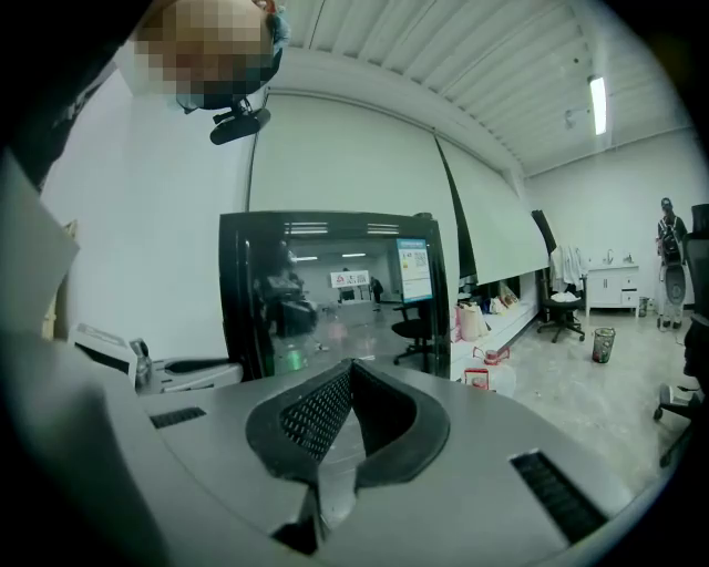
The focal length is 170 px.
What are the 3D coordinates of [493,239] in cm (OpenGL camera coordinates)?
(168.6, 49.5, -167.3)

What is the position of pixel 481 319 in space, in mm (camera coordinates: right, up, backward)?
(1053, -329, -1188)

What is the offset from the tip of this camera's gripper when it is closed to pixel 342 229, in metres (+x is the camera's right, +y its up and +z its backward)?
(-0.012, 0.128, -0.136)

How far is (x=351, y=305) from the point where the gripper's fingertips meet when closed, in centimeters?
14.4

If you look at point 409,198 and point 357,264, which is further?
point 409,198

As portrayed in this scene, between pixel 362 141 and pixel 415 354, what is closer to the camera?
pixel 415 354

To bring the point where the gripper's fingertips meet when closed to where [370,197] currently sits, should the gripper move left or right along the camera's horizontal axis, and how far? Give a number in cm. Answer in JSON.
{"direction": "right", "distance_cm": 11.4}

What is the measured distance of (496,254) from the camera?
1.678 metres

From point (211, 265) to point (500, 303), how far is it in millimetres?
2741

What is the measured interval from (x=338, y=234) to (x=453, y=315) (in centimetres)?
134.7

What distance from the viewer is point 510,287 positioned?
6.573ft

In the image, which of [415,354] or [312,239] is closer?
[312,239]

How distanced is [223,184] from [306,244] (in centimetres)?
84.7

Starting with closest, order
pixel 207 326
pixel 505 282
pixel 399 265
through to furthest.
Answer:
pixel 399 265
pixel 207 326
pixel 505 282

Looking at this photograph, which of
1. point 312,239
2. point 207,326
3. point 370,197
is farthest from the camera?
point 370,197

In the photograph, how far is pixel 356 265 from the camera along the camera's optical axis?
250mm

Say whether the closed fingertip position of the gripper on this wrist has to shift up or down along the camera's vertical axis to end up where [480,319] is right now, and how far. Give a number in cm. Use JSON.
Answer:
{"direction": "down", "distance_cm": 27.4}

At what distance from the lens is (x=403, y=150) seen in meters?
1.280

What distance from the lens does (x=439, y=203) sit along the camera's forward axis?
1.380 m

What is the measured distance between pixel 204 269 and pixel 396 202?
1.287 meters

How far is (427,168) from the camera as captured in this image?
1366mm

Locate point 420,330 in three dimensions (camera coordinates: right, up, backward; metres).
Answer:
(0.122, -0.095, -0.295)

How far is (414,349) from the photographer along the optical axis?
11.57 inches

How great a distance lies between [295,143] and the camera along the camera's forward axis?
930 mm

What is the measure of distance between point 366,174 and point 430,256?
3.608ft

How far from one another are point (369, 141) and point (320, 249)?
4.758ft

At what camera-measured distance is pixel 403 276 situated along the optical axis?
0.278 metres
